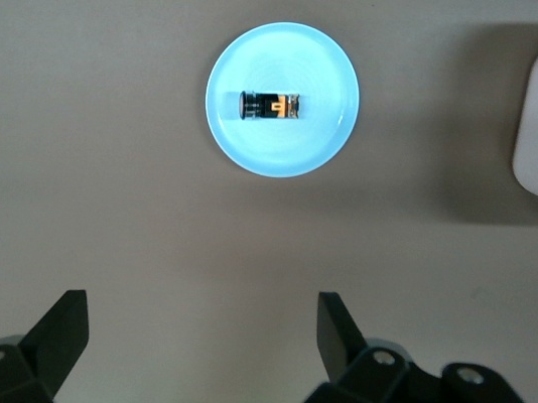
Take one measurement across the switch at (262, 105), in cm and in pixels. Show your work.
Physical size: about 6.8 cm
Opposite edges: (240, 105), (298, 105)
Size in the image = 298 - 240 = 58 px
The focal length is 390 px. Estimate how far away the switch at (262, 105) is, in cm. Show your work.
Depth = focal length * physical size / size in the image = 390 * 6.8 / 58 = 45.7 cm
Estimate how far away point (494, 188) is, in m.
0.517
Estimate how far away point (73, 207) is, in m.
0.523
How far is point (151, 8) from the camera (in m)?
0.468
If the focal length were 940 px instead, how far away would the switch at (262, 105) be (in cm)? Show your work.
Depth = focal length * physical size / size in the image = 940 * 6.8 / 58 = 110.2 cm
